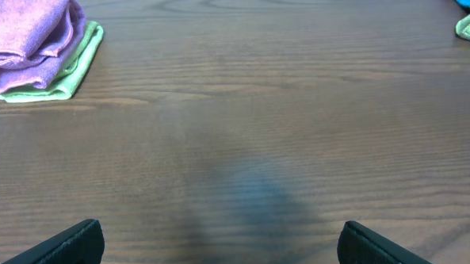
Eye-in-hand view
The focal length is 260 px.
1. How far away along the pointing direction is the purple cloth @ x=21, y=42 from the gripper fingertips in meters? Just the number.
0.20
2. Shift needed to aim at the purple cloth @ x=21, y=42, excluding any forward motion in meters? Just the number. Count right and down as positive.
-0.20, -0.05
